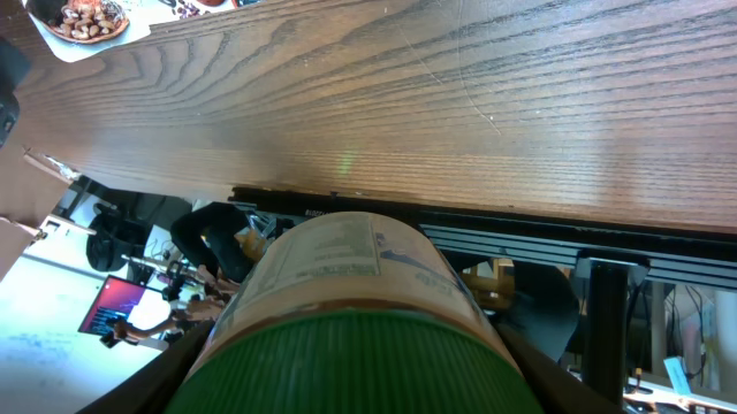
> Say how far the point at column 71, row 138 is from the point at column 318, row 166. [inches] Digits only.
15.4
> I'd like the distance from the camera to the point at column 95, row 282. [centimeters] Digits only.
338.7
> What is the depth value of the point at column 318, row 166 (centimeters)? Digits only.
33.6
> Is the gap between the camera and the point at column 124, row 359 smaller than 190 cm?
no
